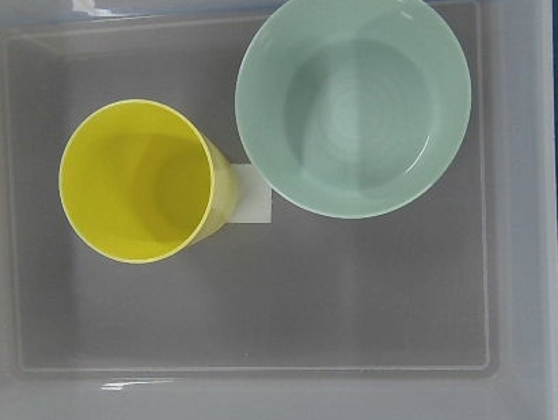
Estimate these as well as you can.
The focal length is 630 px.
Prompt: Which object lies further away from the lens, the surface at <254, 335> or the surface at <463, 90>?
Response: The surface at <254, 335>, by depth.

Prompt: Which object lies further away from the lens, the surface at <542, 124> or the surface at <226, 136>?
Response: The surface at <226, 136>, by depth.

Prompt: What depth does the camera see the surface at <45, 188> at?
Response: Estimated at 15.8 inches.

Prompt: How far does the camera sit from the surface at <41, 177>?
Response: 15.8 inches, roughly.

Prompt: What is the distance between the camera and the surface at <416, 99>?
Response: Its depth is about 14.0 inches.

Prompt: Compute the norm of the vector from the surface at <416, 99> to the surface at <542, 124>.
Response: approx 4.1 inches

